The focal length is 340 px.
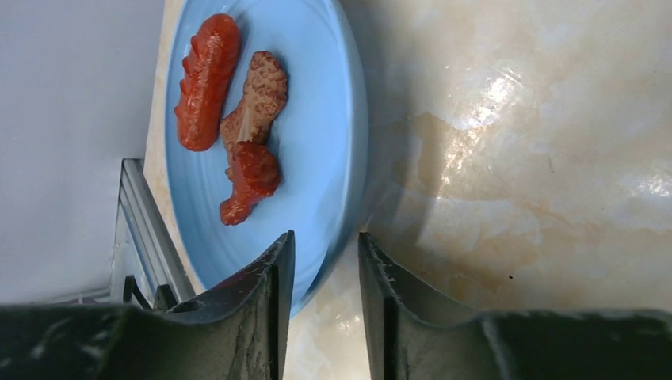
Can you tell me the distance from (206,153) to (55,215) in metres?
0.365

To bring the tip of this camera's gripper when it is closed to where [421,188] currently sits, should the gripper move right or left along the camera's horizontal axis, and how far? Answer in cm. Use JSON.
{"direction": "right", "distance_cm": 3.6}

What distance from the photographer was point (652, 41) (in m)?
0.080

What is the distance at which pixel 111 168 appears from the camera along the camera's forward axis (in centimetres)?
47.1

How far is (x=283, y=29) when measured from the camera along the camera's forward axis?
173mm

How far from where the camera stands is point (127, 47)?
389mm

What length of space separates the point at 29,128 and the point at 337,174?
42.1 cm

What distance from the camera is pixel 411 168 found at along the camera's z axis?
0.432 ft

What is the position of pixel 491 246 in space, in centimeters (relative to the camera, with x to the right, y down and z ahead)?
(5.1, 1.8, 11.1)

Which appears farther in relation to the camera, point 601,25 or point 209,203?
point 209,203

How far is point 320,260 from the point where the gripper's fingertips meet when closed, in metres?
0.020

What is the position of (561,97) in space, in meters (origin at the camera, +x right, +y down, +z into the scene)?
(0.062, -0.026, 0.094)

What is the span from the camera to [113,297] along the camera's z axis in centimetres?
57.5

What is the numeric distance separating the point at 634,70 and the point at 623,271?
0.164 ft

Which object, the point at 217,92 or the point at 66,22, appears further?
the point at 66,22

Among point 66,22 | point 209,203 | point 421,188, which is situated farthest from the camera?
point 66,22

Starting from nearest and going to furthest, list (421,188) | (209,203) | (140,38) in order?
(421,188), (209,203), (140,38)

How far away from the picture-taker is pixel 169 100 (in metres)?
0.245

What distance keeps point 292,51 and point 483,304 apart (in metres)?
0.142

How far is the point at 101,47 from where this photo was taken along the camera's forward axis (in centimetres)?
37.5

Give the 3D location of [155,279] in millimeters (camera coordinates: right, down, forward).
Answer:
(-207, 100, 389)

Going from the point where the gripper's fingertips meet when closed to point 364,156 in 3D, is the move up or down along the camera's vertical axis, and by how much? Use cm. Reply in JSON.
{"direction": "up", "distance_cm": 3.3}

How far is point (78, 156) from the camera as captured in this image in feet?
1.427

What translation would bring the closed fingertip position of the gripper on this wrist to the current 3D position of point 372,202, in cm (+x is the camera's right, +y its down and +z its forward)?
(1.9, -1.6, -0.2)

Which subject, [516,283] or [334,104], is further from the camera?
[334,104]

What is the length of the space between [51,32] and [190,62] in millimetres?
257

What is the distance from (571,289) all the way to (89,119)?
0.501m
